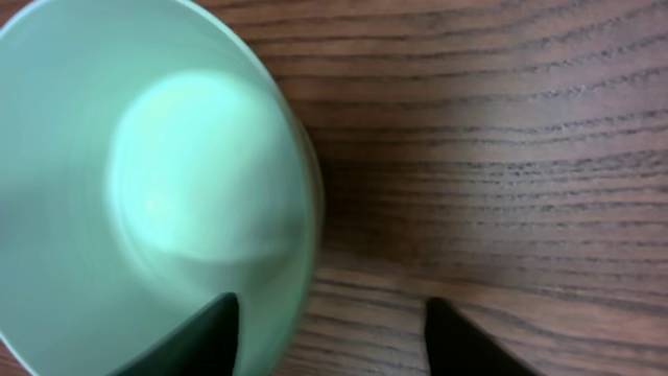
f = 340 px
Query: What's the depth to the spot at pixel column 221, row 57, in cm? No need to be exact. Write numbers in words.
Result: Eleven centimetres.
Query: What's the depth to the spot at pixel column 190, row 354, in cm? No need to be exact. Write numbers in words.
Result: Six centimetres.
Query: What's the depth to the spot at pixel column 124, row 283, in cm? No need to be exact. Write numbers in words.
Result: Thirteen centimetres.
Query: What's the depth to the spot at pixel column 509, row 312, in cm? No need to be exact. Write numbers in words.
Result: Eleven centimetres.
Query: What's the depth to the spot at pixel column 209, row 136, in cm? No need to be exact. Write numbers in words.
Result: Twelve centimetres.
